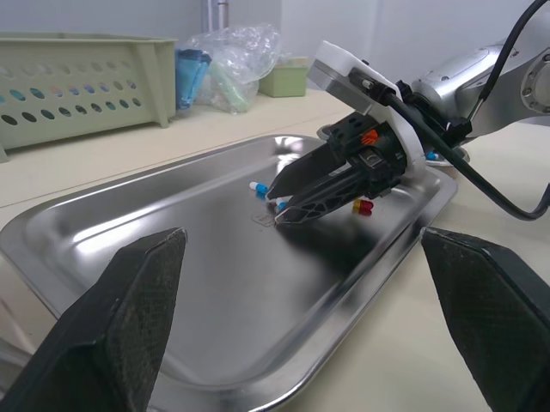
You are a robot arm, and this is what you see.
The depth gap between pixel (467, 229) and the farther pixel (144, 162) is 92 mm.
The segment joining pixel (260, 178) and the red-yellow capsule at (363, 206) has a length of 106 mm.
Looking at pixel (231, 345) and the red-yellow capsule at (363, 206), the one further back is the red-yellow capsule at (363, 206).
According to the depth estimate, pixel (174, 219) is 256 mm from the camera.
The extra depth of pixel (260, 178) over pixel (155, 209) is 67 mm.
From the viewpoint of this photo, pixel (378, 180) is 229 mm away.
